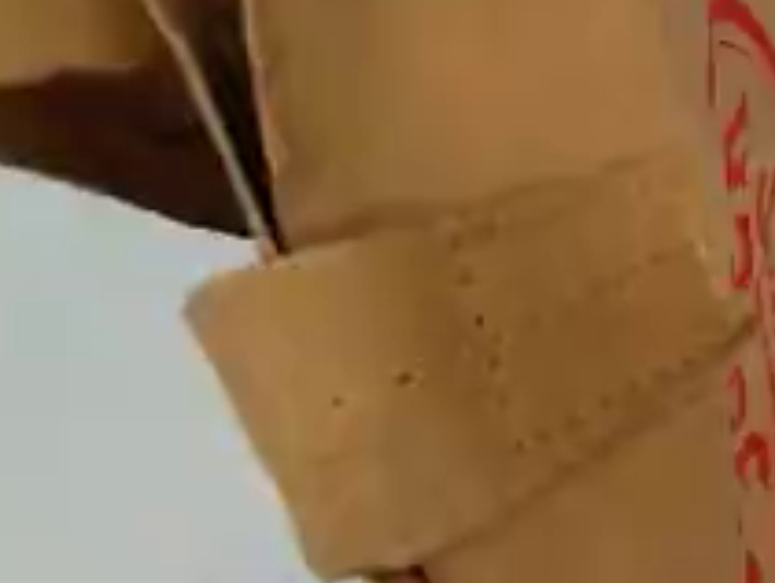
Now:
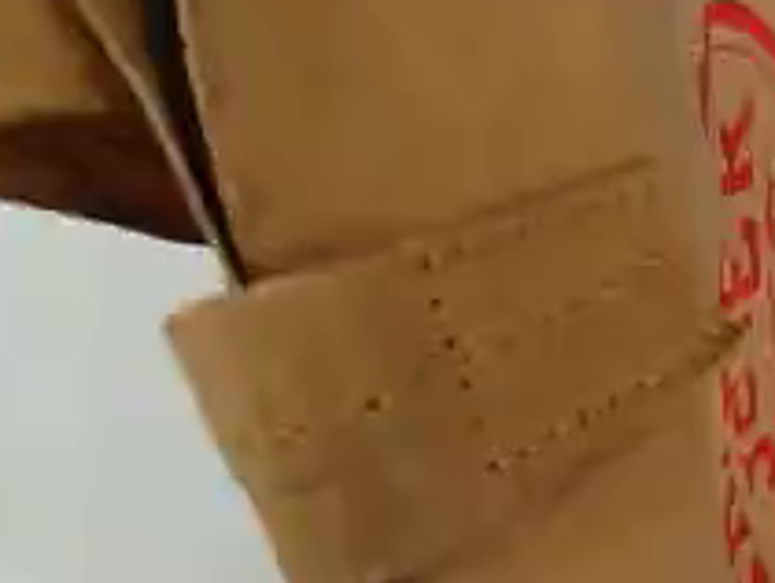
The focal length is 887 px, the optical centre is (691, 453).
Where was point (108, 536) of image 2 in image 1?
out of view
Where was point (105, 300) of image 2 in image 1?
out of view
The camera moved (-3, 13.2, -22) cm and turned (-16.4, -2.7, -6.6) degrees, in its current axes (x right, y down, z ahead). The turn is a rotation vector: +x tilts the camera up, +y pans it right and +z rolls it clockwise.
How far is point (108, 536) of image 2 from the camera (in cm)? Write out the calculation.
In image 1: out of view, so can't triangulate
Depth: about 130.7 cm
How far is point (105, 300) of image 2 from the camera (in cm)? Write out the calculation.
In image 1: out of view, so can't triangulate
Depth: about 119.0 cm
